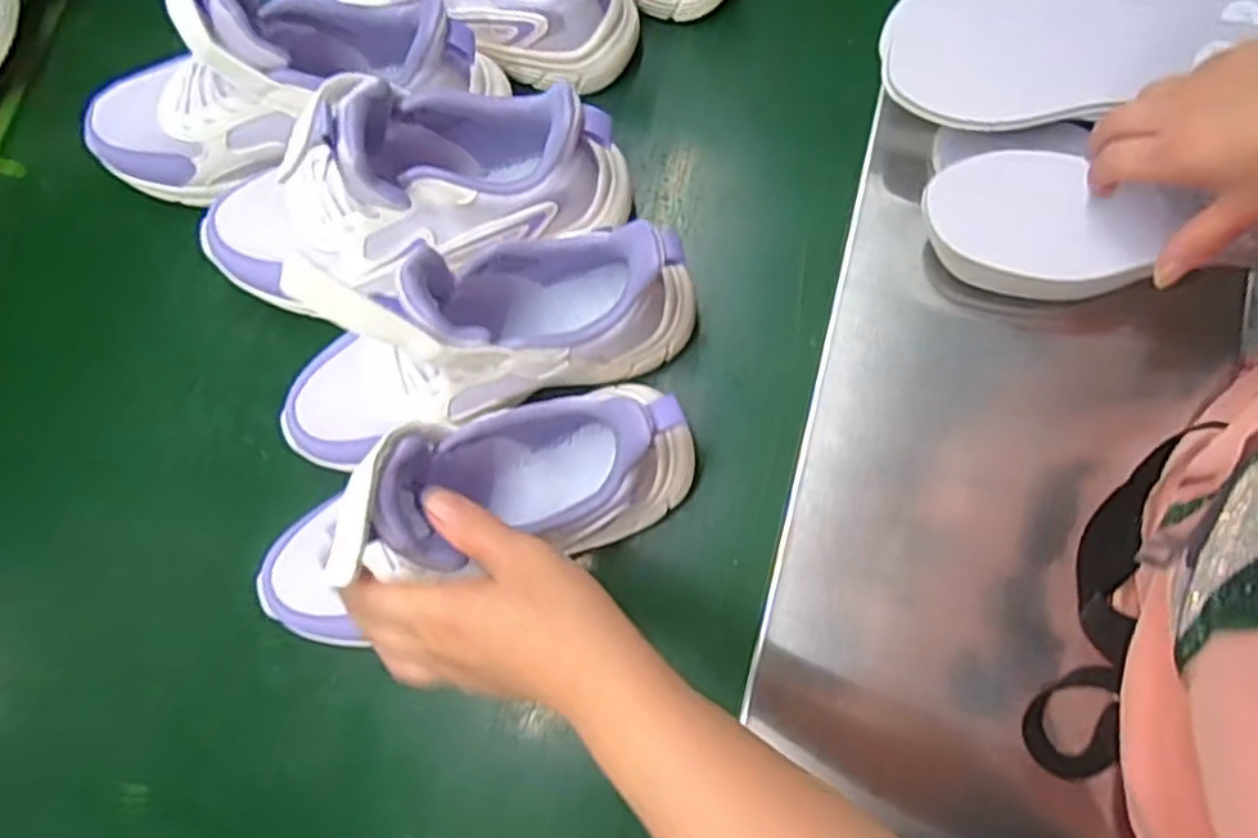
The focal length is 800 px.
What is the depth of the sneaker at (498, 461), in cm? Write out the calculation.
Edge pixels: (256, 593), (685, 416)
Real size across the view ≈ 22.8 cm
Size in pixels = √((685 - 256)² + (593 - 416)²) = 464 px
Distance from the camera = focal length × real size / size in pixels = 800 × 22.8 / 464 = 39.3 cm
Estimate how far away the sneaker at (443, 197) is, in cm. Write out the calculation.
Edge pixels: (201, 243), (609, 118)
Real size across the view ≈ 23.8 cm
Size in pixels = √((609 - 201)² + (243 - 118)²) = 427 px
Distance from the camera = focal length × real size / size in pixels = 800 × 23.8 / 427 = 44.6 cm
